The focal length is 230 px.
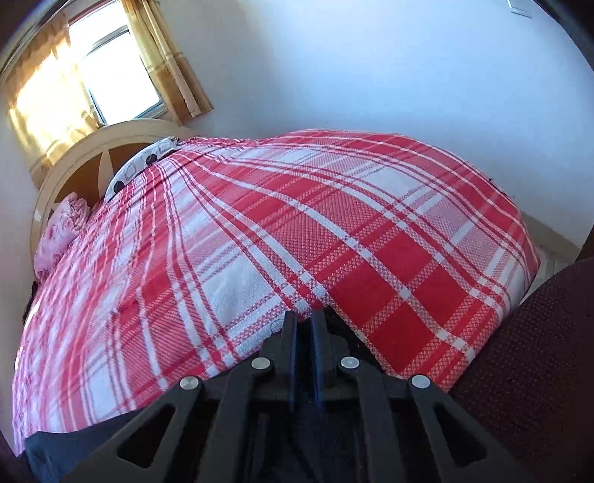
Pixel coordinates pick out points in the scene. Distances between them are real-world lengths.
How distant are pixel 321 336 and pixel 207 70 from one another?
2036 mm

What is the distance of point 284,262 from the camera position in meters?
0.155

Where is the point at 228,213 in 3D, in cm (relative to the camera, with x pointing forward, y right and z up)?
(23.8, -7.2, 3.0)

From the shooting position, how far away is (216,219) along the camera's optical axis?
0.789 ft

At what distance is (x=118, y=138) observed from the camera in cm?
117.1

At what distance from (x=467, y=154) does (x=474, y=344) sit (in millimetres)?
1099

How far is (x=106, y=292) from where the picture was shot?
276mm

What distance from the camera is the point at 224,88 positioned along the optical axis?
1522 millimetres

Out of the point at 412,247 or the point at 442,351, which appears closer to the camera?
the point at 442,351

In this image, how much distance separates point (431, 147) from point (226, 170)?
0.363m

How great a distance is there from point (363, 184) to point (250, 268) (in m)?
0.122

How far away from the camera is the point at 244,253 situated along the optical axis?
171mm

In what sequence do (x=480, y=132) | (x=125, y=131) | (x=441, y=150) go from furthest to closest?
1. (x=125, y=131)
2. (x=480, y=132)
3. (x=441, y=150)

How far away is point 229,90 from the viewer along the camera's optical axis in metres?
1.554

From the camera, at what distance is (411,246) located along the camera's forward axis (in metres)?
0.146

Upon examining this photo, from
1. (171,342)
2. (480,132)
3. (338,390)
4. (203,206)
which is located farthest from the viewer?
(480,132)

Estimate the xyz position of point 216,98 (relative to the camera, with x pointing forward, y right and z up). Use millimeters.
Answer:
(1531, -645, 1161)

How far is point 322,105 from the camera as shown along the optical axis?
4.238ft

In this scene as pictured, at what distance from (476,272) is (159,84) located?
1.959 m

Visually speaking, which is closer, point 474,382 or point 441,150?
point 474,382

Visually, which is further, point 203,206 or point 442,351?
point 203,206

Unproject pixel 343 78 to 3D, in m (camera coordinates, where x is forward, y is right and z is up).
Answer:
(1.046, 0.255, 0.921)

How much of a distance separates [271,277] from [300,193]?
0.095 meters
